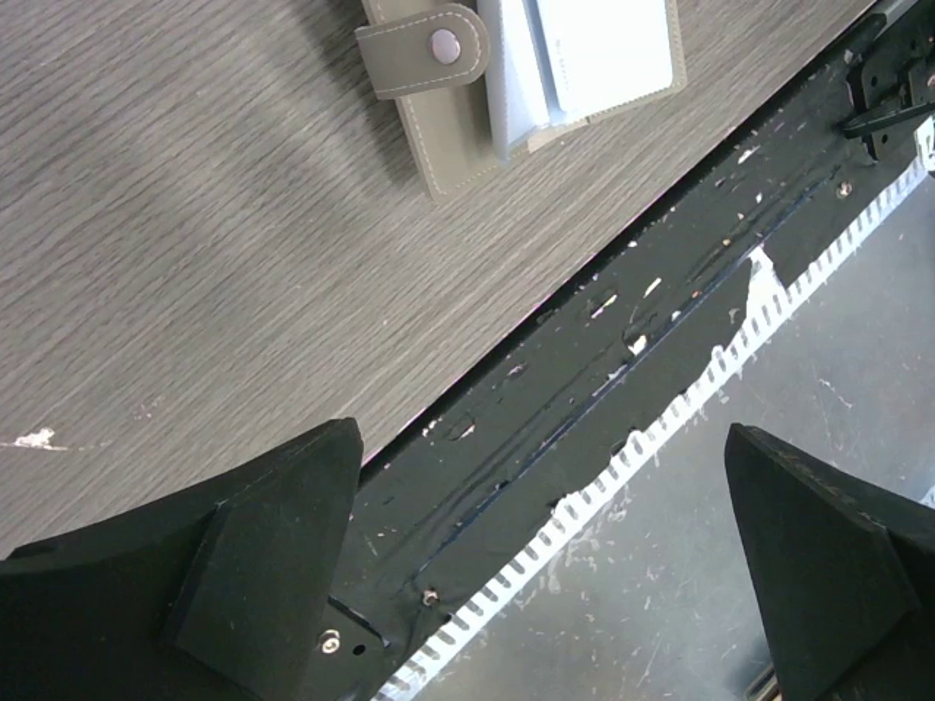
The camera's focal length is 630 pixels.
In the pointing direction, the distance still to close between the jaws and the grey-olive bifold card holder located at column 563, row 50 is 18.2 cm.
